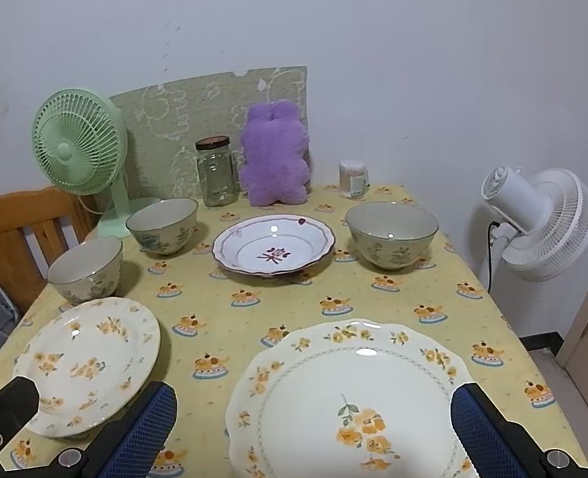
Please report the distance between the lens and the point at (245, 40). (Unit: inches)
25.0in
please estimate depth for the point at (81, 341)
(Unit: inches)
14.1in
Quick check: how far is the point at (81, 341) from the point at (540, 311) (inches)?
54.3in
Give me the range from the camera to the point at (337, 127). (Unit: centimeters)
73.4cm
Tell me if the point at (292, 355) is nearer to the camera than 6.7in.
no
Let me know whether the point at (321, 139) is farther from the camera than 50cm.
yes
